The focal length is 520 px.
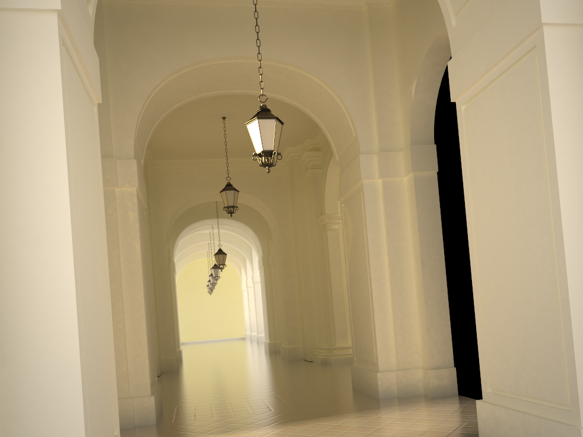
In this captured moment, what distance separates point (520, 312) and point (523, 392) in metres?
0.72

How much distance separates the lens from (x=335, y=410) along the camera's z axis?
24.1 feet

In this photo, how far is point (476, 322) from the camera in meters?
5.25

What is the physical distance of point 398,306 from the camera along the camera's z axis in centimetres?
828

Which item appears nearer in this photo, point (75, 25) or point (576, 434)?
point (576, 434)

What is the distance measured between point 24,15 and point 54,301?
188 centimetres

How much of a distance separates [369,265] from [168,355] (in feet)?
30.9

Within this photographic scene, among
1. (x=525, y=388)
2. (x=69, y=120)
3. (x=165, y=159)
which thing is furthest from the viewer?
(x=165, y=159)

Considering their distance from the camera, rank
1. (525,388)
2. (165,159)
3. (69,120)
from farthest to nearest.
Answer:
(165,159)
(525,388)
(69,120)

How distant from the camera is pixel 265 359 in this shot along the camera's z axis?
17.3m

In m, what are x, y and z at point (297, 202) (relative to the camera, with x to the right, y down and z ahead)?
(0.18, -0.46, 16.26)

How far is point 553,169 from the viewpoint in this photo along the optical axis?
165 inches

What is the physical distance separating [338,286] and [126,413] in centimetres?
855

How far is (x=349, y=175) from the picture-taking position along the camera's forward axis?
9306 mm

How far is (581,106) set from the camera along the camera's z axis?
4293 millimetres

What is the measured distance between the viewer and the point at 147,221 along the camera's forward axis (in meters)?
15.3

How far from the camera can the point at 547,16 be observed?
14.2 feet

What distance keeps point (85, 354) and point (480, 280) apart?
12.4ft

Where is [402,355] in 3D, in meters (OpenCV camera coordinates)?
(1.80, 2.19, 8.14)

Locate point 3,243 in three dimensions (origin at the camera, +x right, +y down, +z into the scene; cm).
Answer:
(-183, 16, 331)

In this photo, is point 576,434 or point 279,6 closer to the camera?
point 576,434

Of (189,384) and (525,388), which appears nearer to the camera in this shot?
(525,388)

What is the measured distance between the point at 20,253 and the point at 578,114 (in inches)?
167
